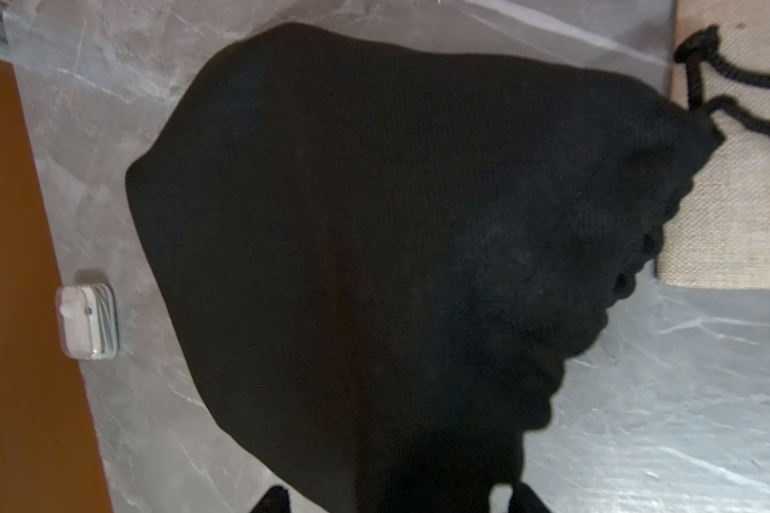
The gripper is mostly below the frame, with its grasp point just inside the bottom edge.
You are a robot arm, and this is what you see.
if the hand moves 90 mm straight ahead, does it still fall short of the beige cloth bag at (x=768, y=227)
A) Yes
B) No
B)
sideways and vertical correction to aim the gripper at the beige cloth bag?
A) 117 mm to the left and 52 mm down
B) 117 mm to the right and 52 mm down
C) 117 mm to the right and 52 mm up
D) 117 mm to the left and 52 mm up
C)
